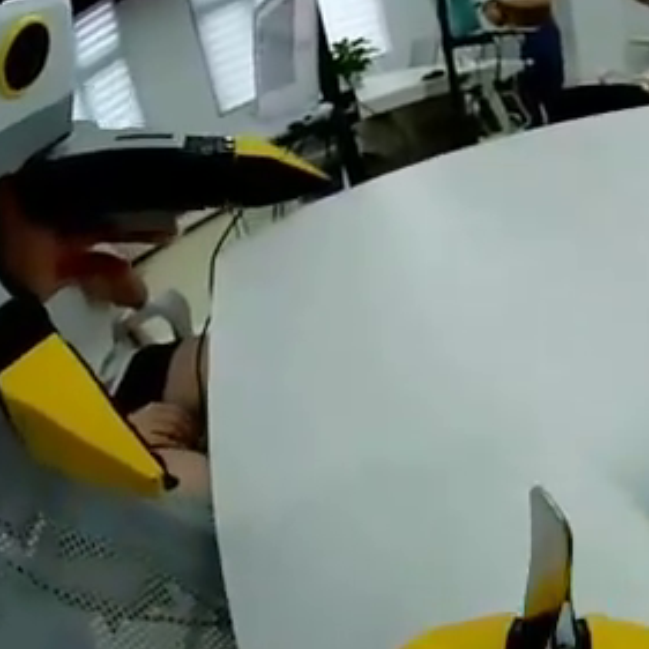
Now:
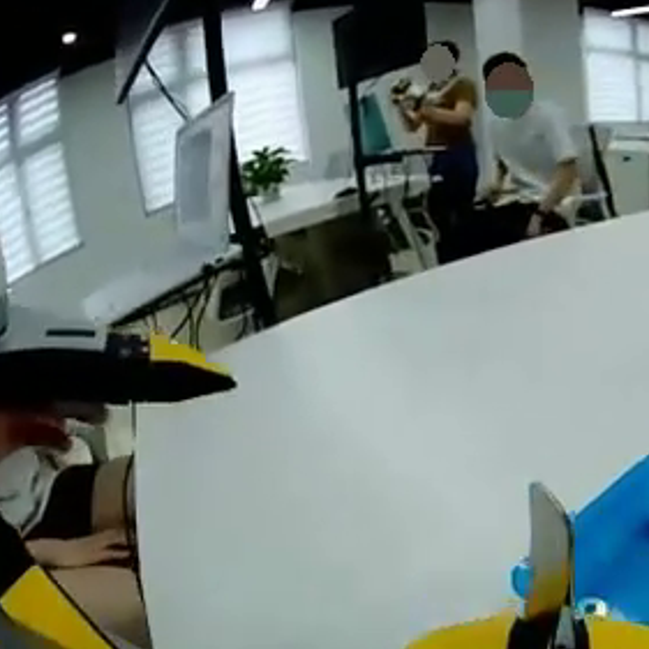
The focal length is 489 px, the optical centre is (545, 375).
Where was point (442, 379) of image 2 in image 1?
[556, 220]
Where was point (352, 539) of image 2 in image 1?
[456, 372]
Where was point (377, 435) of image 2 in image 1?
[485, 269]
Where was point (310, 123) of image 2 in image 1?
[389, 16]
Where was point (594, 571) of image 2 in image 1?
out of view
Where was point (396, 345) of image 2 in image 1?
[501, 191]
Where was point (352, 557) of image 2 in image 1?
[455, 391]
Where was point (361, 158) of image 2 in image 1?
[449, 39]
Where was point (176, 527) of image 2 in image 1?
[247, 374]
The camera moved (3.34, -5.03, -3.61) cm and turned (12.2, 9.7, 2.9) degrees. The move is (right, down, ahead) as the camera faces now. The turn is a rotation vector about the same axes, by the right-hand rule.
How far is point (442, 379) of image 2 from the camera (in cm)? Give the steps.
In image 1: (556, 220)
Lens distortion: too large to triangulate
Depth by eye: about 47.3 cm
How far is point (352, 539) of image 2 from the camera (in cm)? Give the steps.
In image 1: (456, 372)
Lens distortion: too large to triangulate
Depth by eye: about 29.7 cm
